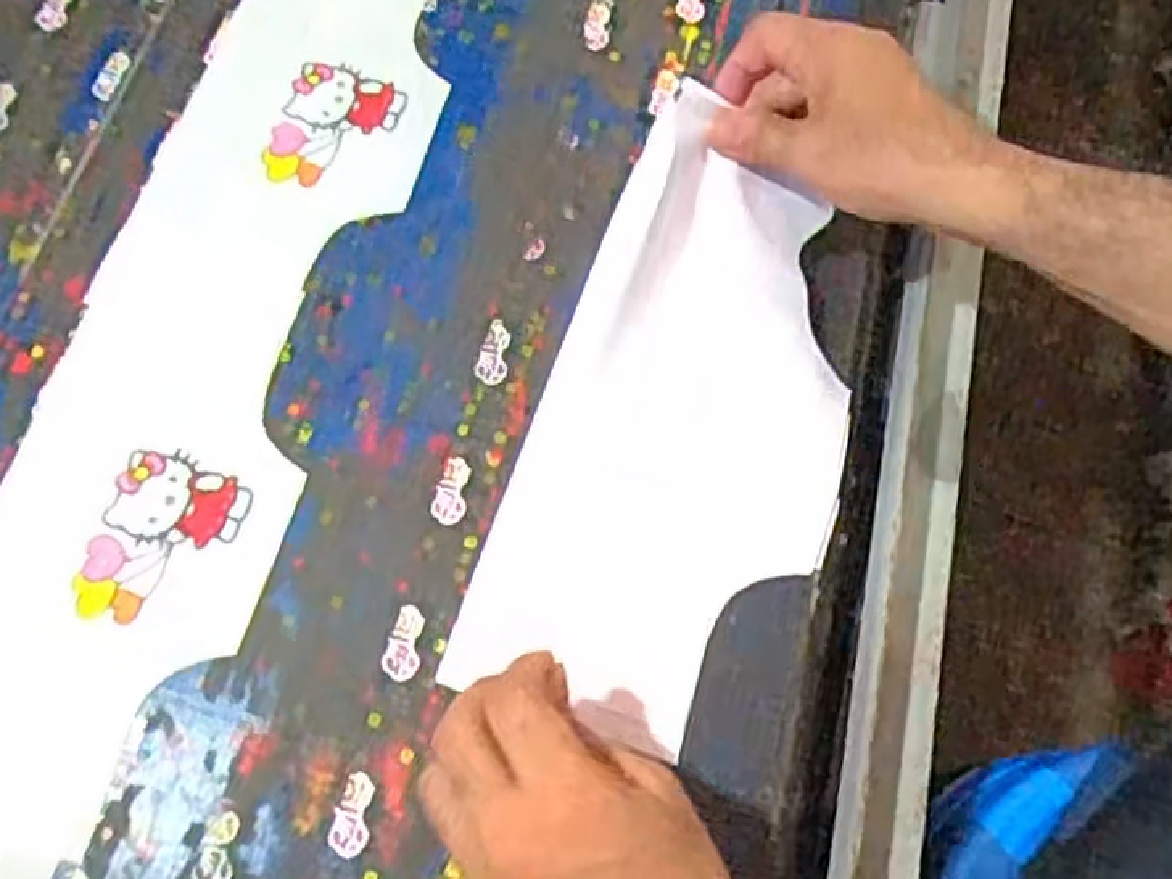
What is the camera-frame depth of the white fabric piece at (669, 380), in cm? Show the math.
Opposite edges: (700, 81), (466, 687)
Physical size across the line of sight ≈ 31.3 cm
Apparent size = √((700 - 466)² + (687 - 81)²) = 650 px
Focal length ≈ 1090 px
Distance from the camera = focal length · physical size / apparent size = 1090 · 31.3 / 650 = 52.5 cm
